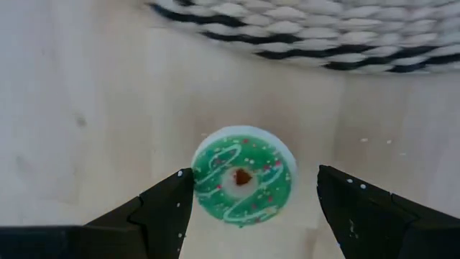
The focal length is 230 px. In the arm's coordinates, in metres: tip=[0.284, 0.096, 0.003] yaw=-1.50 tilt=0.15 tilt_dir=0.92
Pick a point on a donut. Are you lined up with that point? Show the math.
Donut: pixel (243, 161)
Going straight down, the gripper lands at: (253, 172)
Offset right in the image ≈ -0.004 m
Offset up in the image ≈ 0.007 m
Image right, in the arm's axes = (cos(yaw), sin(yaw)) = (cos(-1.50), sin(-1.50)) = (0.071, -0.997)
Image up, in the arm's axes = (-sin(yaw), cos(yaw)) = (0.997, 0.071)
Move = offset right × image right + offset up × image up = -0.004 × (0.071, -0.997) + 0.007 × (0.997, 0.071) = (0.007, 0.004) m
Goal = tip + move = (0.284, 0.096) + (0.007, 0.004) = (0.291, 0.100) m
Length of the move = √(0.007² + 0.004²) = 0.008 m
Lined up (within 0.02 m)? 0.008 < 0.02, so yes
